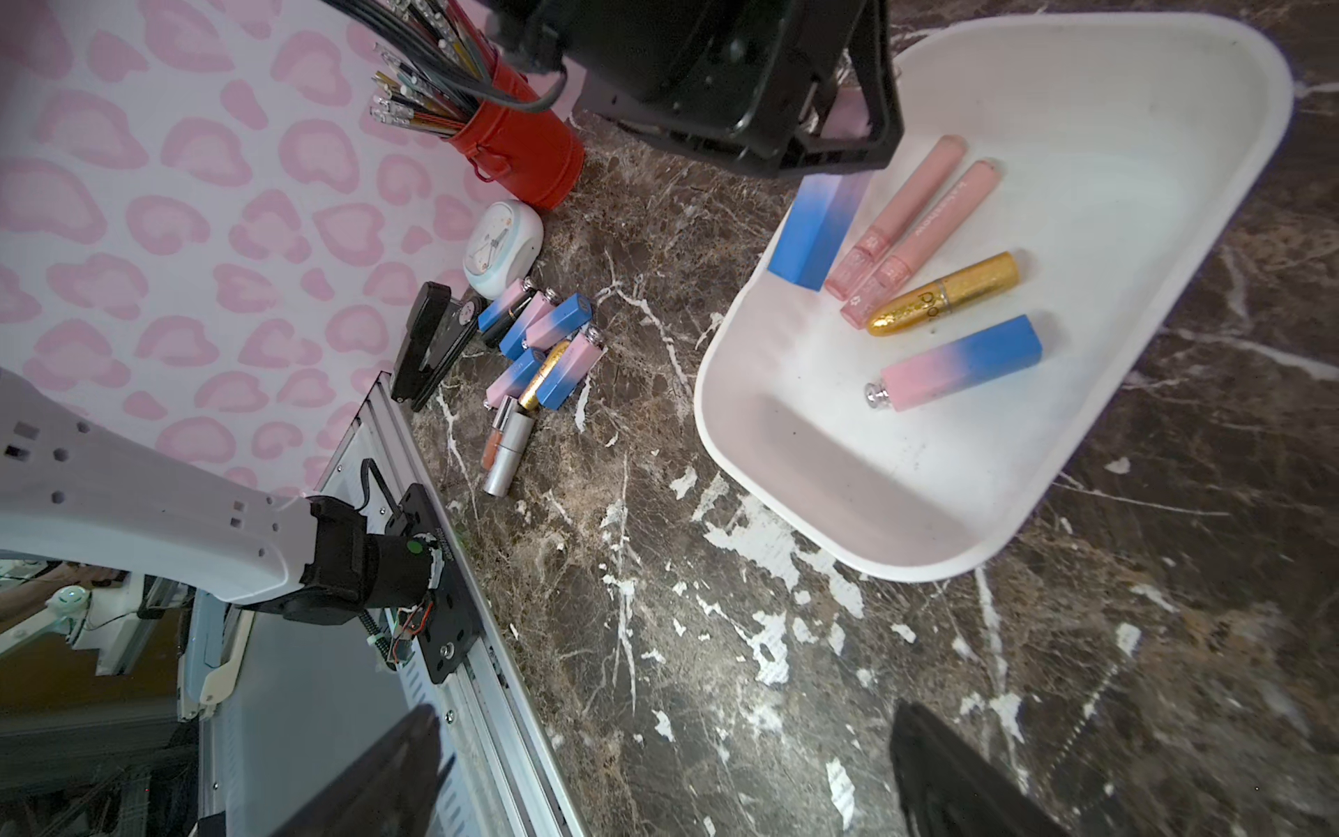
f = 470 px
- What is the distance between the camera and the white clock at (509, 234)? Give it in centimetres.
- About 50.0 centimetres from the camera.
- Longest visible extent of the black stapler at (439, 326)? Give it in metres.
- 0.131 metres end to end.
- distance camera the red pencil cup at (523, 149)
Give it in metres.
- Roughly 0.467 metres from the viewpoint.
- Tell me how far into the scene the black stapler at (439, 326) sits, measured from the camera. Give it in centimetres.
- I'd say 56.9 centimetres.
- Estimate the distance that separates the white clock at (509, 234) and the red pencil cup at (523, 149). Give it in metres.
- About 0.078 metres.
